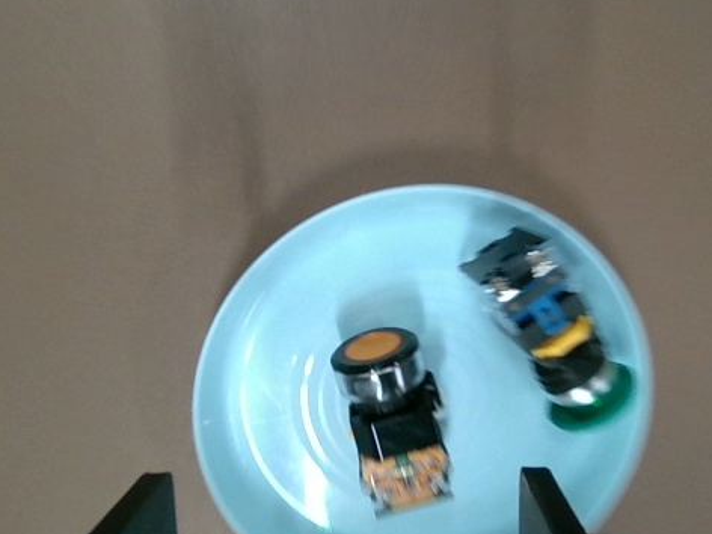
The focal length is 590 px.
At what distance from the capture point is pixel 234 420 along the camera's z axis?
246 millimetres

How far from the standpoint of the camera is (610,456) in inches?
9.76

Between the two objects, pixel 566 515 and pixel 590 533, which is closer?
pixel 566 515

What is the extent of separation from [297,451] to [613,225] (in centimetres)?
16.5

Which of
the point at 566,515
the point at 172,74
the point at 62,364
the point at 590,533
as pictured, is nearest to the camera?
the point at 566,515

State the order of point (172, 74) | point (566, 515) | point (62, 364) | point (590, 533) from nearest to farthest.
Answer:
point (566, 515) → point (172, 74) → point (62, 364) → point (590, 533)

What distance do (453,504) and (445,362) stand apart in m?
0.069

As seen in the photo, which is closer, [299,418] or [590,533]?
[299,418]

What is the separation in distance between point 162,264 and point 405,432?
116 millimetres

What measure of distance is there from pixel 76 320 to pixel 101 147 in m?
0.070

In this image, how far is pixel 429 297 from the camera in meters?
0.240

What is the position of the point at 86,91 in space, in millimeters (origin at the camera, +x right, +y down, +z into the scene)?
(-100, -65, 221)

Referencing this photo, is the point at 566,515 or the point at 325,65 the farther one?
the point at 325,65

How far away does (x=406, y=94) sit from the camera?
8.85 inches

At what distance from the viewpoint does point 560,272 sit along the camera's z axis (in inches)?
8.17

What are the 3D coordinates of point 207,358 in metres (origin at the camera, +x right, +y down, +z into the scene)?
(-0.056, 0.035, 0.226)

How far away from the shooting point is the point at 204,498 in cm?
25.9

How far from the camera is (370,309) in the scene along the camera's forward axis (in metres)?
0.241

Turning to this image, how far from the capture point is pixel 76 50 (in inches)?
8.57

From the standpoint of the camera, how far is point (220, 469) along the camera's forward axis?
9.55 inches

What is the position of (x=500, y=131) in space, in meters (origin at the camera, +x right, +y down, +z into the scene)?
(0.057, -0.054, 0.229)

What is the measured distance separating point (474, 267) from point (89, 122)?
0.509ft

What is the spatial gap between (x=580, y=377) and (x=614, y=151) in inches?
3.65
